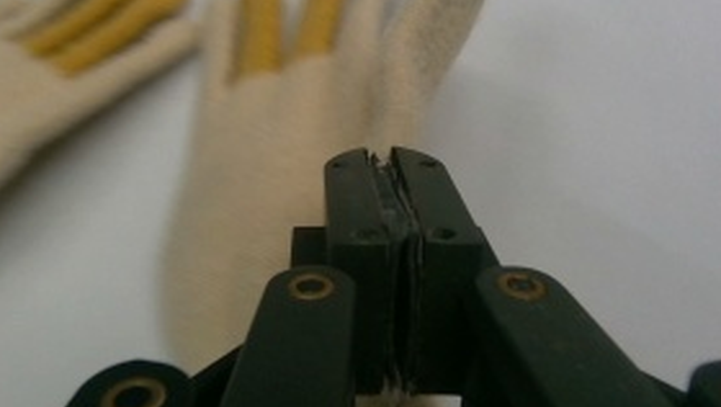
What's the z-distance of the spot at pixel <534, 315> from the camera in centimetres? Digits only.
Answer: 7
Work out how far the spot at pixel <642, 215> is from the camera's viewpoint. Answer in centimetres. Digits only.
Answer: 16
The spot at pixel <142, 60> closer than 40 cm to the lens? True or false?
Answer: true
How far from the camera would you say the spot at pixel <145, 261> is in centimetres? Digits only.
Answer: 17
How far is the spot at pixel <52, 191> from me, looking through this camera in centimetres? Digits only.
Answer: 18
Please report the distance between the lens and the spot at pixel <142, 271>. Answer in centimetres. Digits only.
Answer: 17
